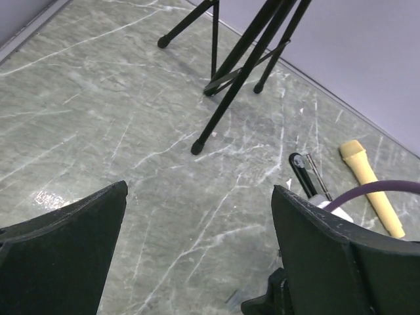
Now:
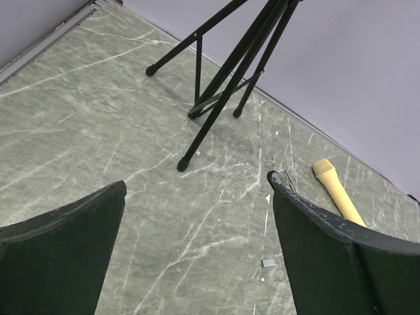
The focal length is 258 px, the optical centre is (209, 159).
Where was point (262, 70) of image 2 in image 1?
[288, 40]
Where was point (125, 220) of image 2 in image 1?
[135, 208]
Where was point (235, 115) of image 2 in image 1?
[255, 91]
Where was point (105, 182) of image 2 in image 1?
[115, 167]
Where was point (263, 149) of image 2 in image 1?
[285, 128]
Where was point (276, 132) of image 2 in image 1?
[301, 110]
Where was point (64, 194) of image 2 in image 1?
[72, 180]
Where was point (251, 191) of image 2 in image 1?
[271, 175]
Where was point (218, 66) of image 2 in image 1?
[239, 35]
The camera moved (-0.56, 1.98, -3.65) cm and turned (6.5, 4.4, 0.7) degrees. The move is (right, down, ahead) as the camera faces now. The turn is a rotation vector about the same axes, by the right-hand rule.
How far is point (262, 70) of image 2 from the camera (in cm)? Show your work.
In image 1: (288, 40)
Lens distortion: small
Without the rotation = (288, 40) rotated by (-6.5, -4.4, -0.7) degrees = (263, 75)
Disparity in y = 75 - 70 = 5 px, too small to triangulate
Estimated depth ~ 46.1 cm
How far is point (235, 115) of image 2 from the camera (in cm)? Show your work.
In image 1: (255, 91)
Lens distortion: small
Without the rotation = (255, 91) rotated by (-6.5, -4.4, -0.7) degrees = (233, 122)
Disparity in y = 122 - 115 = 7 px, too small to triangulate
Estimated depth ~ 60.5 cm
